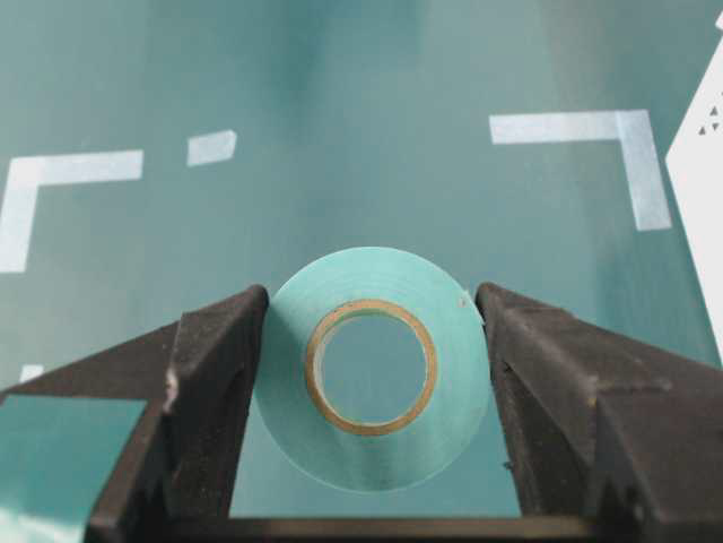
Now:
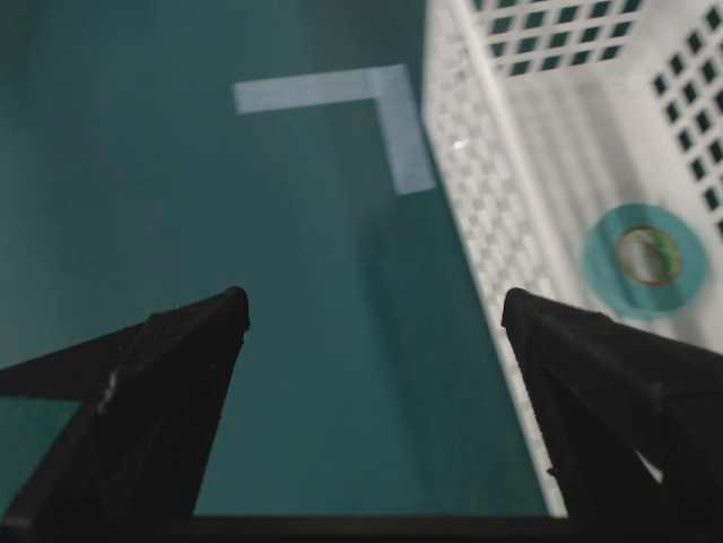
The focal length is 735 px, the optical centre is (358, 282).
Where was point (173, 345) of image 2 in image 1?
on the gripper
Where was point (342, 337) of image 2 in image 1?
hidden
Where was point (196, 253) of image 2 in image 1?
[449, 265]
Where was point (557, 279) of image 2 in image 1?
out of view
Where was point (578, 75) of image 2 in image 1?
out of view
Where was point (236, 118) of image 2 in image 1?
[490, 147]
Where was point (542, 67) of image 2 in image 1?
out of view
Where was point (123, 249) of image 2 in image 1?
hidden
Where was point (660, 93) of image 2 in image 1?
out of view
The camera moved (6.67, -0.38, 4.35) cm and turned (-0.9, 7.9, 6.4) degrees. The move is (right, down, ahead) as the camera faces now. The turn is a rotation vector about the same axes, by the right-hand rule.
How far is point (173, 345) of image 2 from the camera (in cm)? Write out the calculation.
Same point in image 1: it moves with the camera, so can't triangulate
Depth ≈ 11.4 cm
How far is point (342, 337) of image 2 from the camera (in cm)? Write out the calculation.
Same point in image 1: hidden, so can't triangulate
Depth ≈ 32.1 cm
